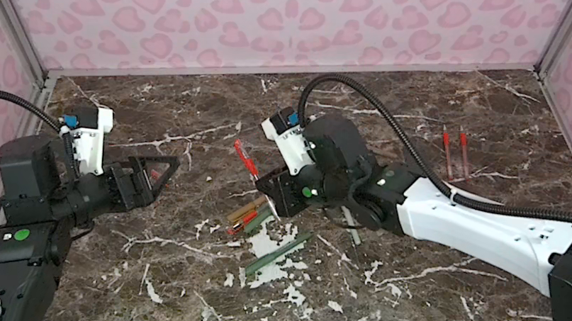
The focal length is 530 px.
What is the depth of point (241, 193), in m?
1.026
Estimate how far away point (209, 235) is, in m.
0.969
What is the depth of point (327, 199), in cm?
71.7
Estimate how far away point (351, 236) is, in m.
0.962
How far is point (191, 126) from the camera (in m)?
1.137
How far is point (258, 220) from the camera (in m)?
0.979
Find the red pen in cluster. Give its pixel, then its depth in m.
(236, 227), 0.972 m
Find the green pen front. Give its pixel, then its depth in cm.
(305, 237), 96.0 cm
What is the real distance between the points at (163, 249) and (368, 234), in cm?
37.4
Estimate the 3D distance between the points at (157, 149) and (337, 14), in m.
0.481
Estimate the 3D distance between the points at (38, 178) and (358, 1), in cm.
76.7
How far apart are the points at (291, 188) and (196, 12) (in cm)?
54.8
